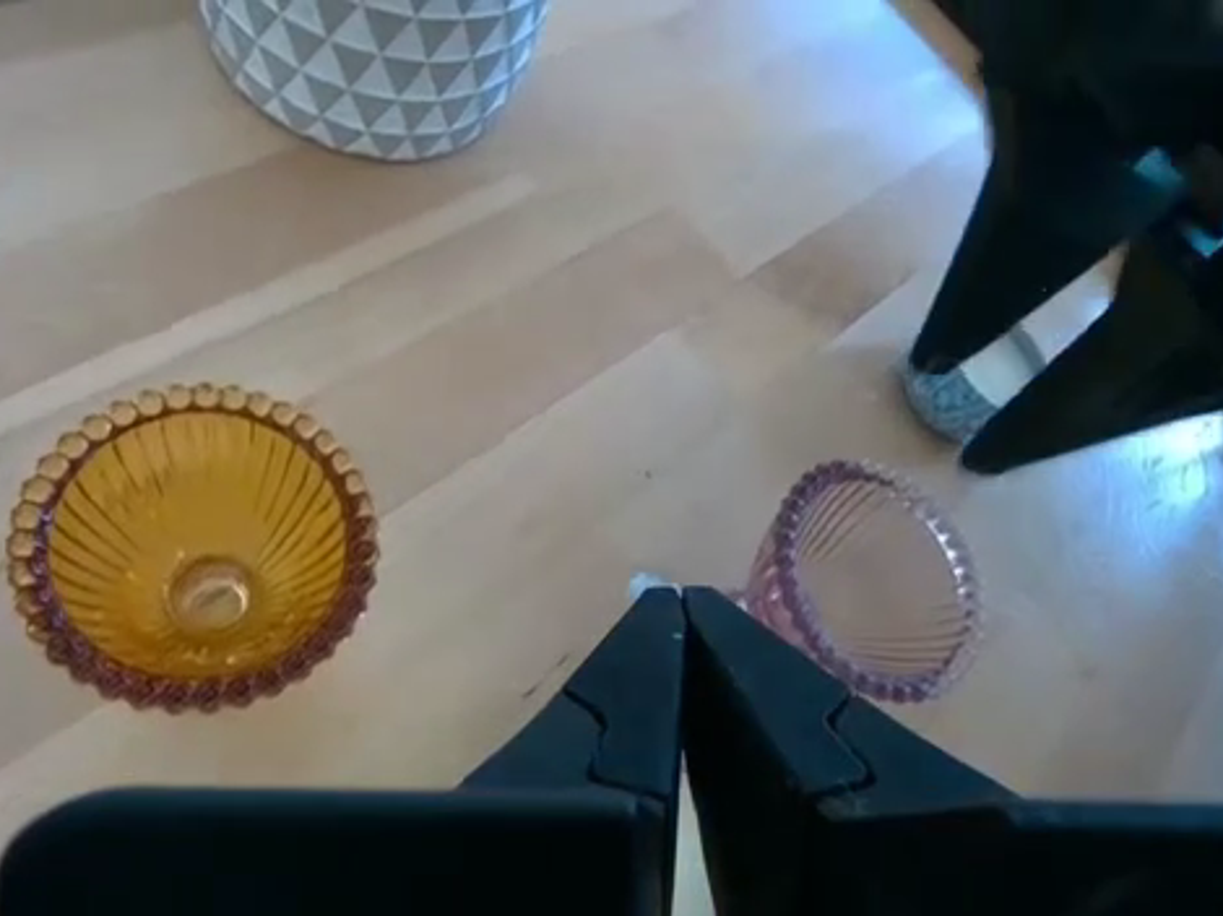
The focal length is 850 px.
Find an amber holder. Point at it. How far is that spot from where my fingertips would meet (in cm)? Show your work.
Where the fingertips would meet: pixel (674, 624), depth ≈ 11.0 cm
Amber holder: pixel (193, 545), depth ≈ 21.1 cm
Forward = object depth - fingertip depth = 21.1 - 11.0 = 10.1 cm
Right of the fingertips ≈ -11.1 cm
Down from the fingertips ≈ -0.2 cm
Distance = √(forward² + right² + down²) = √(10.1² + (-11.1)² + (-0.2)²) = 15.0 cm
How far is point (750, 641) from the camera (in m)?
0.09
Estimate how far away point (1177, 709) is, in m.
0.38
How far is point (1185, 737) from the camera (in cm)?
37.3
